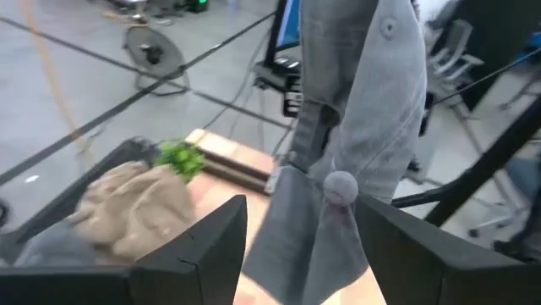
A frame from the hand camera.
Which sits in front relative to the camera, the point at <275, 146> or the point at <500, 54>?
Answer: the point at <275, 146>
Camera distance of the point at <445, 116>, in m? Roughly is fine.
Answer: 3.9m
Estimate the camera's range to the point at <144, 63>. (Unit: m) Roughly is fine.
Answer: 2.5m
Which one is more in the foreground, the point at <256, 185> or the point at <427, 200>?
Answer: the point at <427, 200>
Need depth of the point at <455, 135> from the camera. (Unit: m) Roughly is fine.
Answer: 3.5m
